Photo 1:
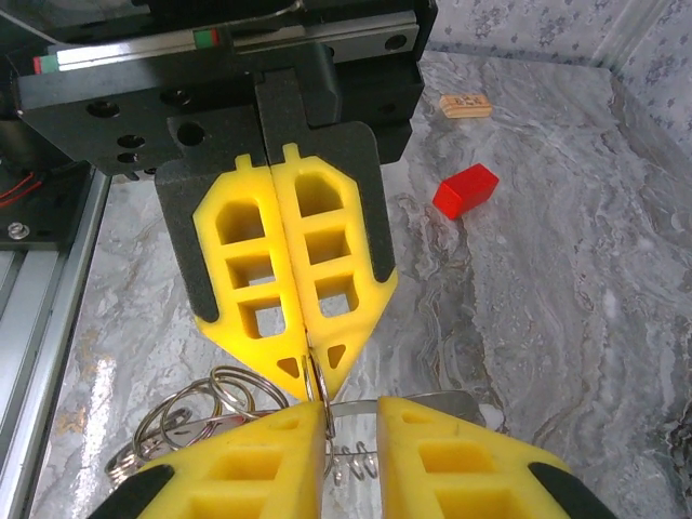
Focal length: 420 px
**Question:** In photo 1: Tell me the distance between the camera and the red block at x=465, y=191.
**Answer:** 41 cm

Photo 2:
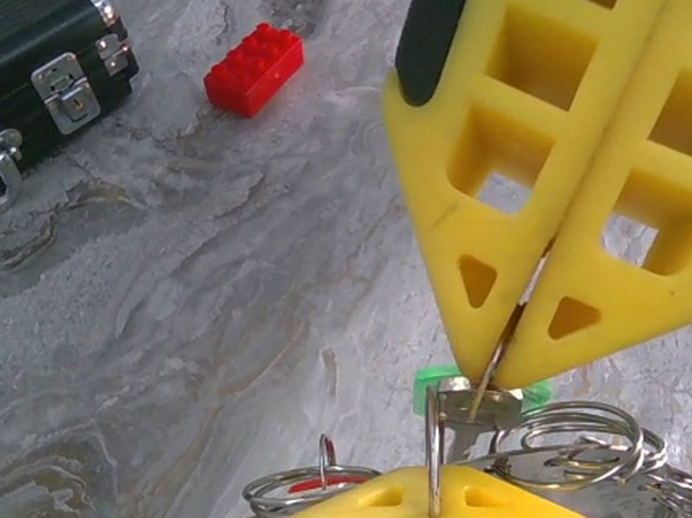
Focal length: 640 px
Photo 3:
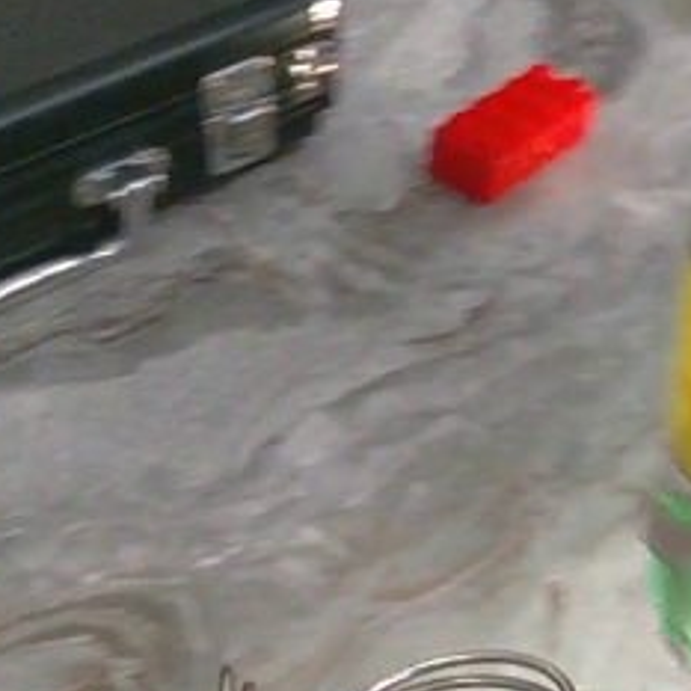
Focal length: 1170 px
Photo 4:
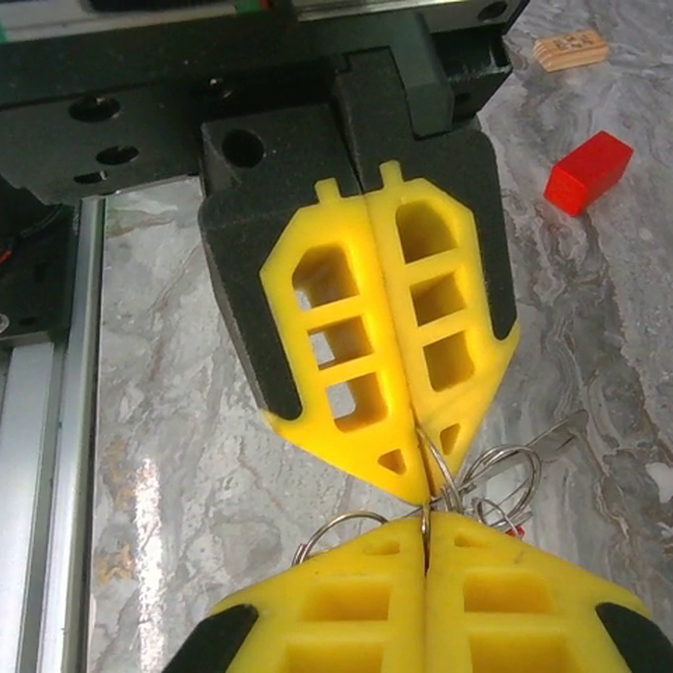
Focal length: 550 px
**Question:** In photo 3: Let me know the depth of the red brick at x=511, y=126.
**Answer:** 44 cm

